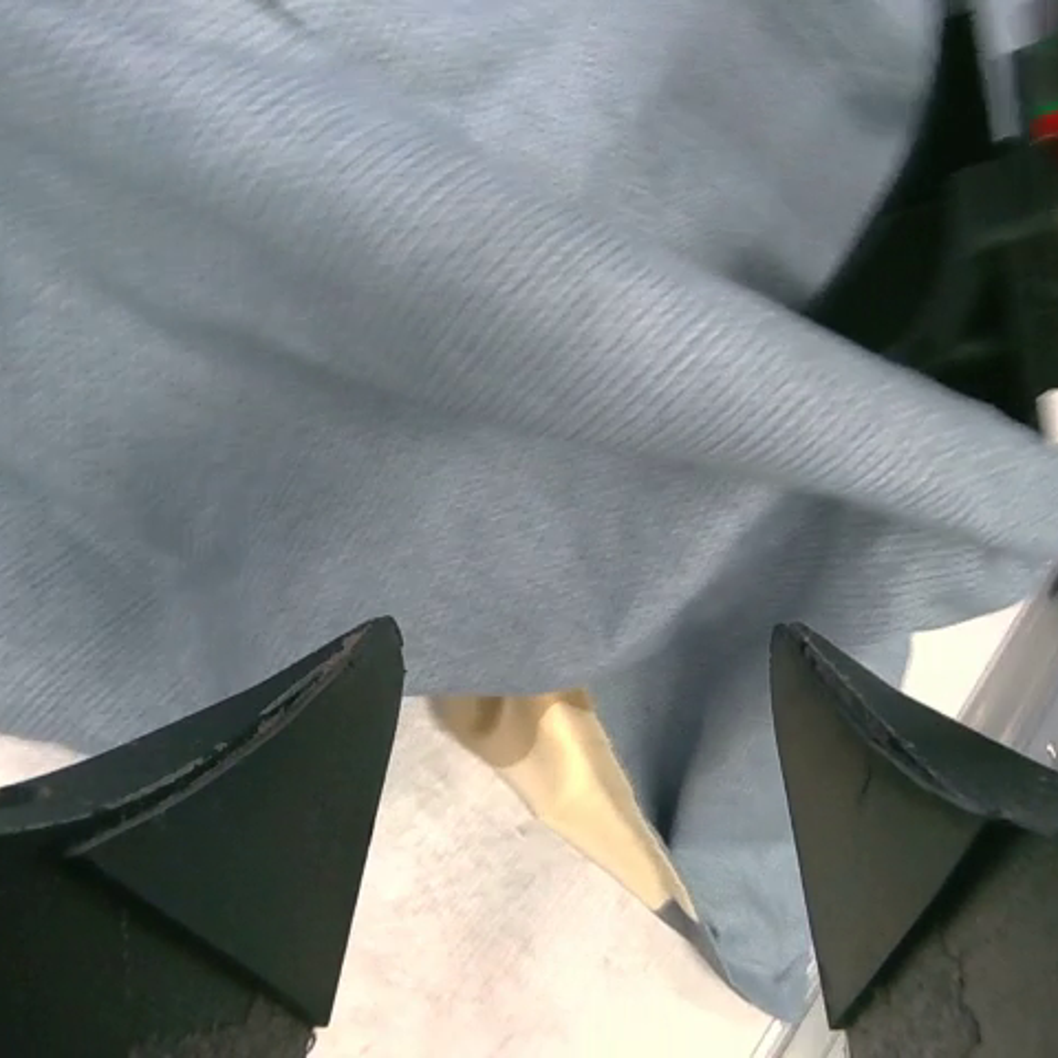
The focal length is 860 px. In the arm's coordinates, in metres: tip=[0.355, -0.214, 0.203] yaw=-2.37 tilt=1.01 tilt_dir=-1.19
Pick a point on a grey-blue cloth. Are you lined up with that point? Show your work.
Grey-blue cloth: pixel (338, 314)
Going straight down, the gripper lands at: (403, 600)
Gap right in the picture ~ -0.035 m
Gap up in the picture ~ 0.063 m
Picture right, in the arm's axes = (cos(yaw), sin(yaw)) = (cos(-2.37), sin(-2.37)) = (-0.717, -0.697)
Picture up, in the arm's axes = (-sin(yaw), cos(yaw)) = (0.697, -0.717)
Move = gap right * picture right + gap up * picture up = -0.035 * (-0.717, -0.697) + 0.063 * (0.697, -0.717) = (0.069, -0.021) m
New position = tip + move = (0.355, -0.214) + (0.069, -0.021) = (0.424, -0.235) m
Distance to move = sqrt(0.069**2 + (-0.021)**2) = 0.072 m
Lined up (within 0.02 m)? 0.072 >= 0.02, so no
